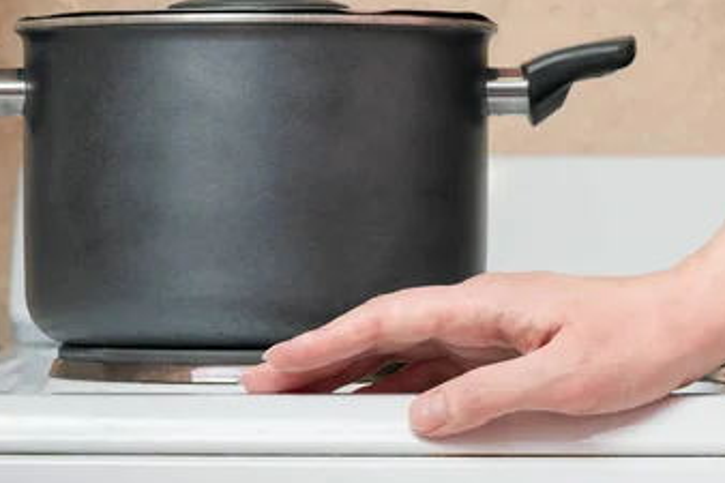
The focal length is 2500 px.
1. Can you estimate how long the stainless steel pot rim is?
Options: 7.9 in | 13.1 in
7.9 in
